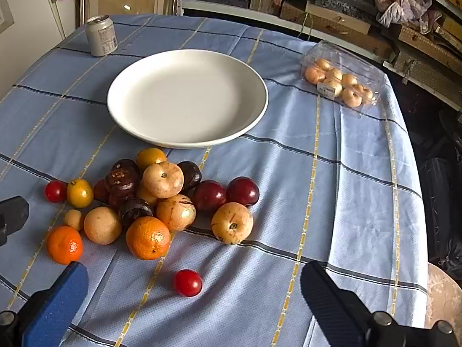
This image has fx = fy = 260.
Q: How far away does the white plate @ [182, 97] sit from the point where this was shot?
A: 41.5 centimeters
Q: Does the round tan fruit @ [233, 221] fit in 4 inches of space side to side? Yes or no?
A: yes
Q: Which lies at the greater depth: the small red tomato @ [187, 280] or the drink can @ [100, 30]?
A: the drink can
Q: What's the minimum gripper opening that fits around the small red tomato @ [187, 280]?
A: 2.9 centimeters
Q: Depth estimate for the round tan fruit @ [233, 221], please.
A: 27.3 centimeters
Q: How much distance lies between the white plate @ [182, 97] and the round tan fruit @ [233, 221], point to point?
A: 24.5 centimeters
